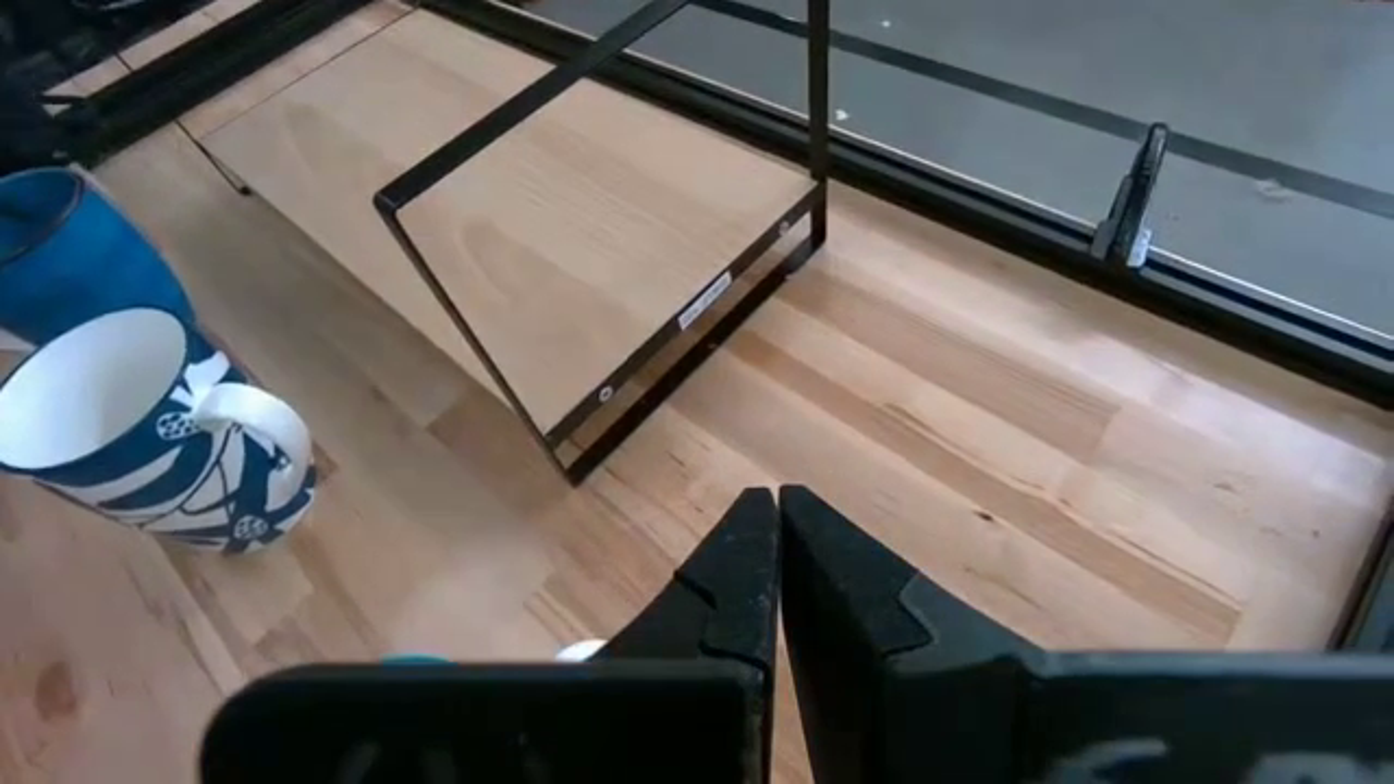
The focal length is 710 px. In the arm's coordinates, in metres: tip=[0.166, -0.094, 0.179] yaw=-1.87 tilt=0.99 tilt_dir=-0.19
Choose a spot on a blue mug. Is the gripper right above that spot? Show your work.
Blue mug: pixel (142, 432)
Where the gripper would land: (829, 740)
Gap right in the image ≈ -0.248 m
Gap up in the image ≈ 0.096 m
Image right, in the arm's axes = (cos(yaw), sin(yaw)) = (cos(-1.87), sin(-1.87)) = (-0.295, -0.956)
Image up, in the arm's axes = (-sin(yaw), cos(yaw)) = (0.956, -0.295)
Move = gap right · image right + gap up · image up = -0.248 · (-0.295, -0.956) + 0.096 · (0.956, -0.295) = (0.165, 0.209) m
Goal = tip + move = (0.166, -0.094) + (0.165, 0.209) = (0.331, 0.115) m
Length of the move = √(0.165² + 0.209²) = 0.266 m
Lined up (within 0.02 m)? 0.266 ≥ 0.02, so no
